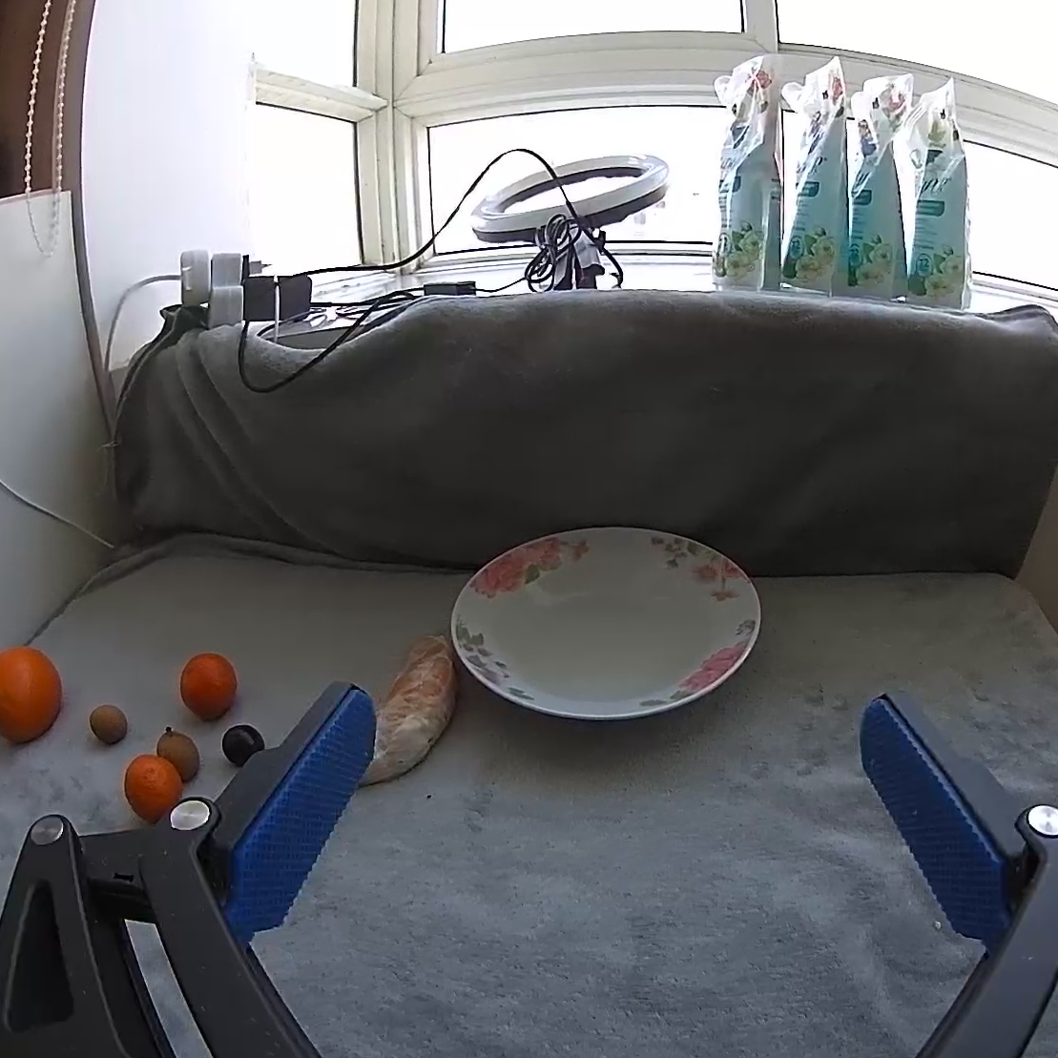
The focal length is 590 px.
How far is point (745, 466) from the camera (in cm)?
37.5
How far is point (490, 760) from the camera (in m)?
0.274
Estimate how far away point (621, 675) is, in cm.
31.8
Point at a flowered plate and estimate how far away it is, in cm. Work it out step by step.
Pixel: (604, 633)
Opposite edges: (450, 624), (760, 624)
Size in pixels = 760 - 450 = 310 px
Actual size ~ 17.5 cm
Distance = focal length * actual size / size in pixels = 590 * 17.5 / 310 = 33.3 cm
